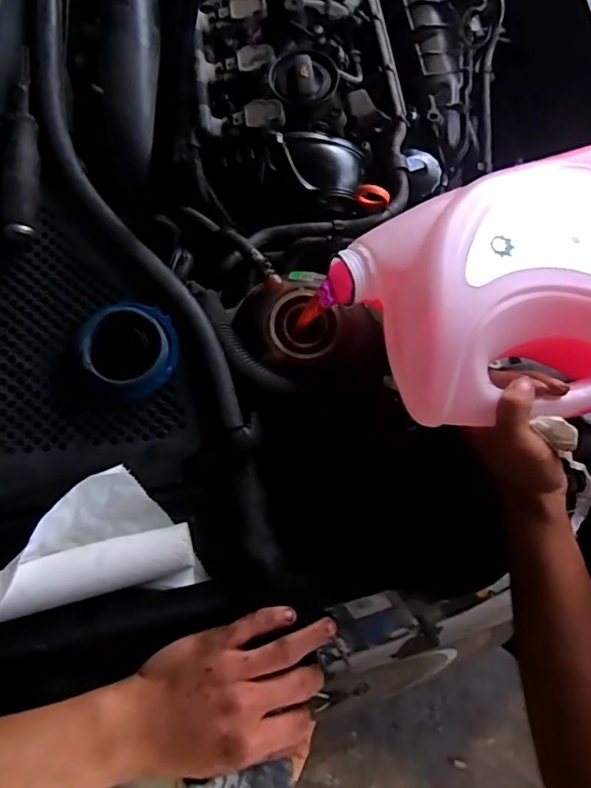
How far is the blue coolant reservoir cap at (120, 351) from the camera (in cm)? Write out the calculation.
Endpoints: (74, 351), (179, 351)
True size ≈ 8.5 cm
Size in pixels = 179 − 74 = 105 px
Focal length ≈ 500 px
Distance from the camera = focal length × true size / size in pixels = 500 × 8.5 / 105 = 40.5 cm
